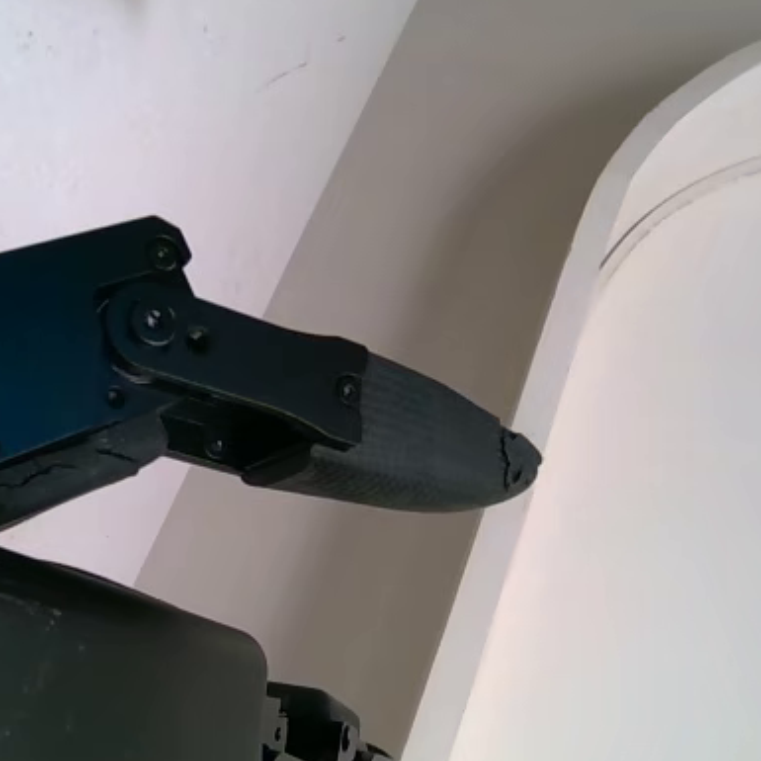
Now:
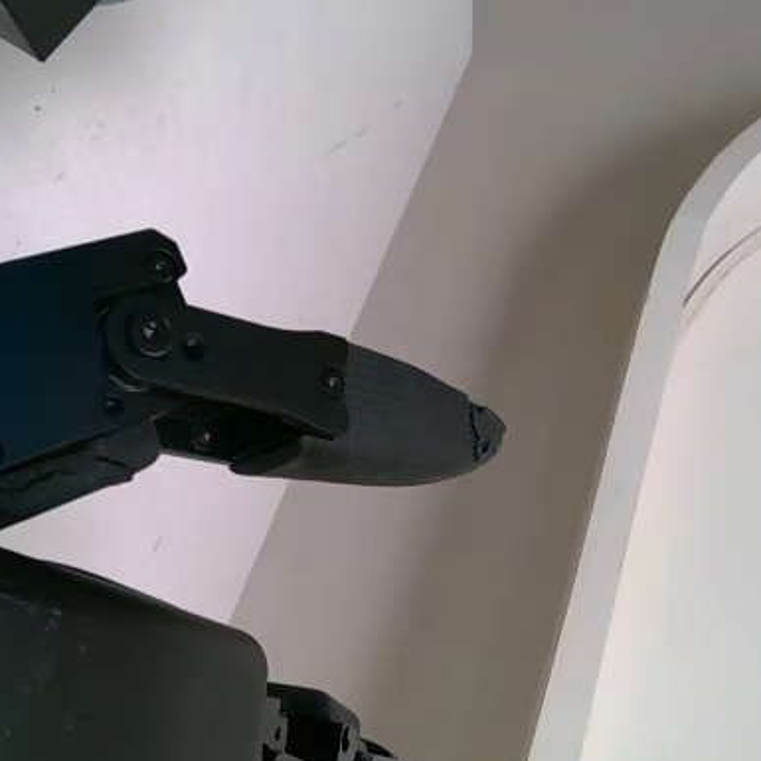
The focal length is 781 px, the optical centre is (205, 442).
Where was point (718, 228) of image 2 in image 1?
[641, 188]
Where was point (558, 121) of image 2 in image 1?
[500, 70]
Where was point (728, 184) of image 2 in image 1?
[653, 145]
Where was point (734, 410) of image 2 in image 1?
[641, 365]
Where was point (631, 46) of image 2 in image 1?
out of view
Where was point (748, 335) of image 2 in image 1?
[660, 294]
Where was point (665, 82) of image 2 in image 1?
[604, 38]
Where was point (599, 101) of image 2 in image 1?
[541, 53]
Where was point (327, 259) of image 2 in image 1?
[262, 194]
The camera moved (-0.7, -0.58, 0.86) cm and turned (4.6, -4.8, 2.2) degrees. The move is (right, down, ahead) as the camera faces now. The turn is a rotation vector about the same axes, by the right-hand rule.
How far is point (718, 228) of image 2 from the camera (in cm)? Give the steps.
Match in image 1: (641, 188)
Lens distortion: small
Corrected for the turn = (641, 188) rotated by (-4.6, 4.8, -2.2) degrees = (710, 227)
Parallax in x = 710 - 718 = -8 px, too small to triangulate
Depth ~ 100.4 cm
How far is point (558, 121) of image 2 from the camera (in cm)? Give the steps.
Match in image 1: (500, 70)
Lens distortion: small
Corrected for the turn = (500, 70) rotated by (-4.6, 4.8, -2.2) degrees = (552, 121)
Parallax in x = 552 - 558 = -6 px, too small to triangulate
Depth ~ 114.9 cm
